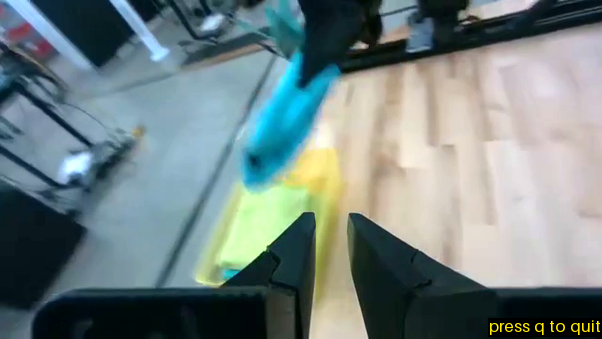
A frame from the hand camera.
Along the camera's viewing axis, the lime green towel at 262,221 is 0.49m out.
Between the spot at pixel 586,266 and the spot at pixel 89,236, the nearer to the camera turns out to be the spot at pixel 586,266.
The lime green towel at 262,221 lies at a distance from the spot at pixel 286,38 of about 0.40m.
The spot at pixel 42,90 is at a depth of 2.71m.
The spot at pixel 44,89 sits 2.73m from the camera.
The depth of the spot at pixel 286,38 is 0.65m.
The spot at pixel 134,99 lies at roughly 3.90m from the camera.
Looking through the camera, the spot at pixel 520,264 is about 0.36m away.
